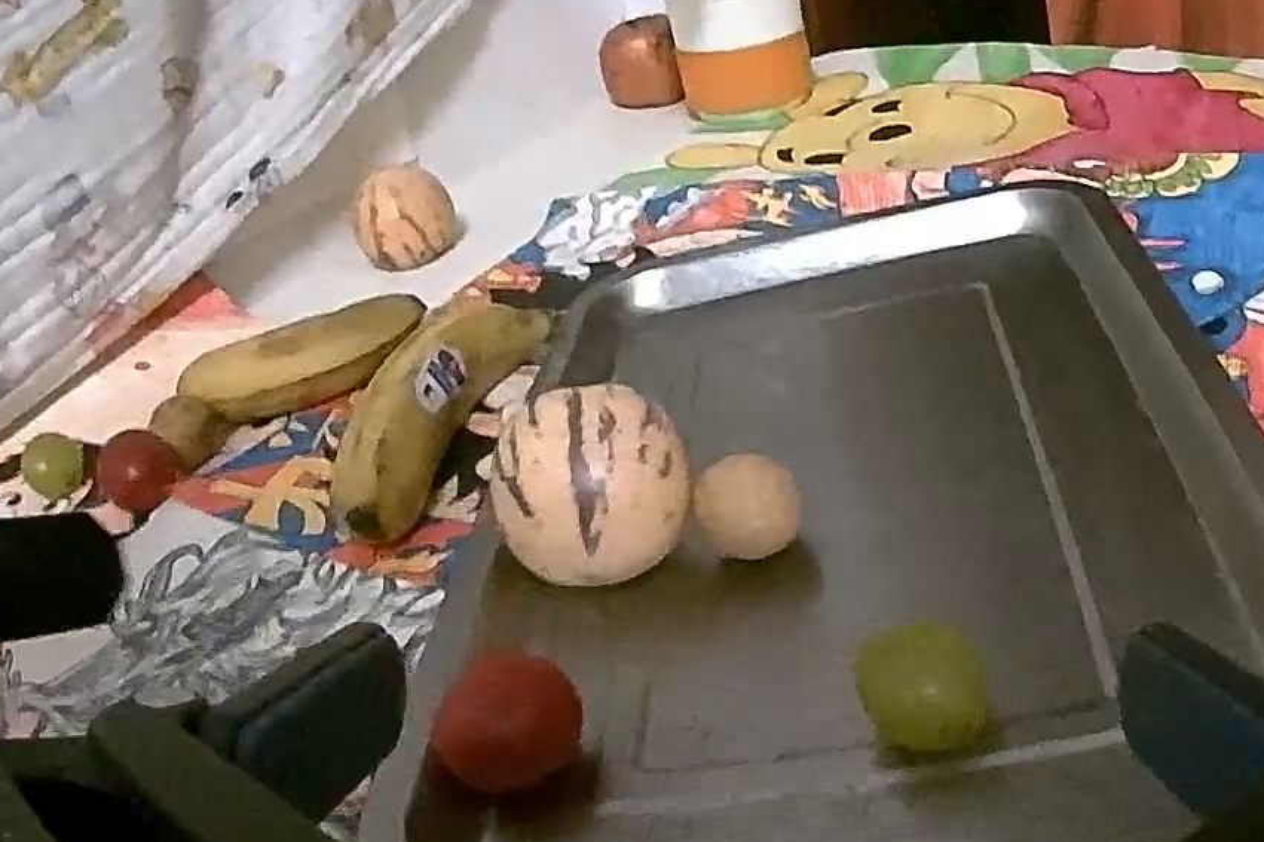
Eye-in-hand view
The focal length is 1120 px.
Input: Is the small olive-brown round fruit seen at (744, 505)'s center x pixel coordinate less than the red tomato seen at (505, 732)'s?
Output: no
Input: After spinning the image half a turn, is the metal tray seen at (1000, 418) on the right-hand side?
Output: no
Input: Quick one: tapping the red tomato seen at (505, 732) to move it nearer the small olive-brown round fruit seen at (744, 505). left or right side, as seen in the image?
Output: left
